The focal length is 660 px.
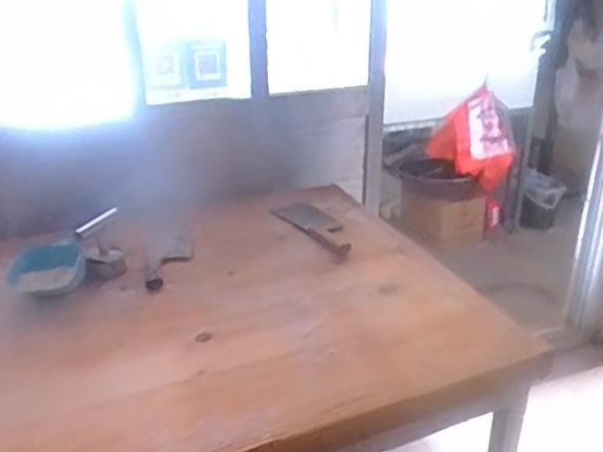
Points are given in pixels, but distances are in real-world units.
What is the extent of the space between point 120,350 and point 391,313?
0.441 m

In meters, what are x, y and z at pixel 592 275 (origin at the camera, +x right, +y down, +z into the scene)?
(1.012, 0.171, 2.271)

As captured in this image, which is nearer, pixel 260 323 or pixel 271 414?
pixel 271 414

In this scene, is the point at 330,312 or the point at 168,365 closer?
the point at 168,365

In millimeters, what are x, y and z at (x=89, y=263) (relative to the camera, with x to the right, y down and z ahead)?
(-393, 69, 1235)

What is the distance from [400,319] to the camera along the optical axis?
1.089 meters

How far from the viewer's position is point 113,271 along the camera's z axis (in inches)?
49.38

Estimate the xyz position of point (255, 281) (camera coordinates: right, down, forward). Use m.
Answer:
(-0.085, 0.102, 1.222)

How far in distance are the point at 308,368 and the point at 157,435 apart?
0.240 m

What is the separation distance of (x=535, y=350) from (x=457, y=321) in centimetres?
13.5

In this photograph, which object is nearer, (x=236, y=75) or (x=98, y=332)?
(x=98, y=332)

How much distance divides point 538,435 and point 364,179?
119.0cm

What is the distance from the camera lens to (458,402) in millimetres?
976

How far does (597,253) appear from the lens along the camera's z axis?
224.1cm

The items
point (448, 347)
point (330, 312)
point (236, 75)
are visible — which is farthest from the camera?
point (236, 75)

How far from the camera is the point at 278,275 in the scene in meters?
1.241

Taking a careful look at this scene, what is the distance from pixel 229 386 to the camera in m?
0.960

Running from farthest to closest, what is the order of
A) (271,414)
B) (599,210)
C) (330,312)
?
(599,210) > (330,312) > (271,414)

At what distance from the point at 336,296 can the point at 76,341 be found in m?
0.439

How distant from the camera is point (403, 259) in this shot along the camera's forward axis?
4.176 ft

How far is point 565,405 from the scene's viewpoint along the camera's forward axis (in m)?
2.280

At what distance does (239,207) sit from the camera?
1.553 m

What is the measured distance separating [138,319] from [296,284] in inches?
11.18
